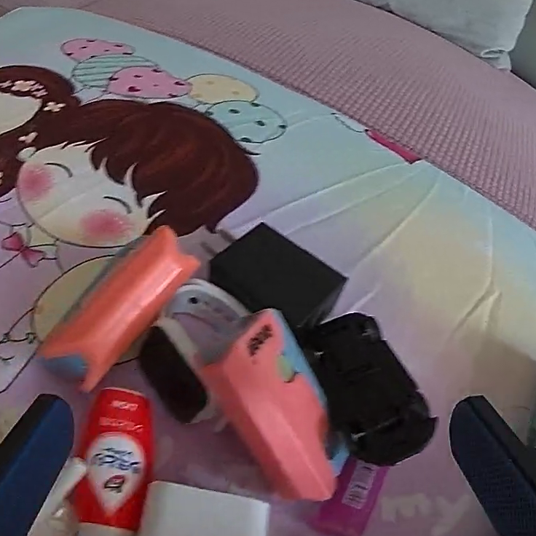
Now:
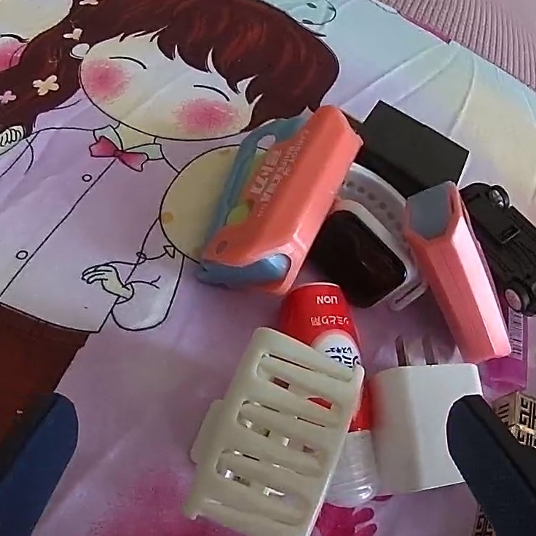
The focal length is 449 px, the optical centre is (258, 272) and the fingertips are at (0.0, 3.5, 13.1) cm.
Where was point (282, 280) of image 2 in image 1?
[84, 379]
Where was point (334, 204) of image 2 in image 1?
[151, 320]
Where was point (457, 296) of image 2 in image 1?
[251, 429]
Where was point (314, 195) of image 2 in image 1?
[118, 311]
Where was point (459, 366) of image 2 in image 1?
[242, 500]
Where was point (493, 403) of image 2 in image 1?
out of view
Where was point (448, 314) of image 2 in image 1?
[246, 445]
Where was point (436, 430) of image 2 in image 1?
out of view
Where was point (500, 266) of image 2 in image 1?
[338, 404]
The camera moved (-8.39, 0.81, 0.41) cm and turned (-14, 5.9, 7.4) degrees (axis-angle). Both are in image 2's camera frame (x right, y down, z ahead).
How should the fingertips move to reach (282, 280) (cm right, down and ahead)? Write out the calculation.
In image 1: (84, 379)
Lens distortion: large, but it has little effect on this depth
Without the rotation = (84, 379) rotated by (14, -5.9, -7.4) degrees = (44, 294)
Disparity in x = 44 - 282 = -238 px
Pixels from centre = 44 - 258 = -214 px
Depth = (focal length × move right - pixels from centre × move ahead) / disparity = (449 × (-8.39) - (-214) × 0.41) / (-238) = (-3767.11 - (-87.74)) / (-238) = -3679.37 / (-238) = 15.5 cm
Right of the camera = (x - centre x) × depth / focal length = (282 - 258) × 15.5 / 449 = 0.8 cm
Down from the camera = (y - centre y) × depth / focal length = (280 - 272) × 15.5 / 449 = 0.3 cm
Offset = (right, down, depth) - fingertips = (0.8, 0.3, 15.5) - (0.0, 3.5, 13.1) = (0.8, -3.2, 2.4) cm
Between the fingers? no
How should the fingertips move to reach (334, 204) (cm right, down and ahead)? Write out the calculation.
In image 1: (151, 320)
Lens distortion: small
Without the rotation = (151, 320) rotated by (14, -5.9, -7.4) degrees = (101, 227)
Disparity in x = 101 - 334 = -233 px
Pixels from centre = 101 - 258 = -157 px
Depth = (focal length × move right - pixels from centre × move ahead) / disparity = (449 × (-8.39) - (-157) × 0.41) / (-233) = (-3767.11 - (-64.37)) / (-233) = -3702.74 / (-233) = 15.9 cm
Right of the camera = (x - centre x) × depth / focal length = (334 - 258) × 15.9 / 449 = 2.7 cm
Down from the camera = (y - centre y) × depth / focal length = (204 - 272) × 15.9 / 449 = -2.4 cm
Offset = (right, down, depth) - fingertips = (2.7, -2.4, 15.9) - (0.0, 3.5, 13.1) = (2.7, -5.9, 2.8) cm
Between the fingers? no
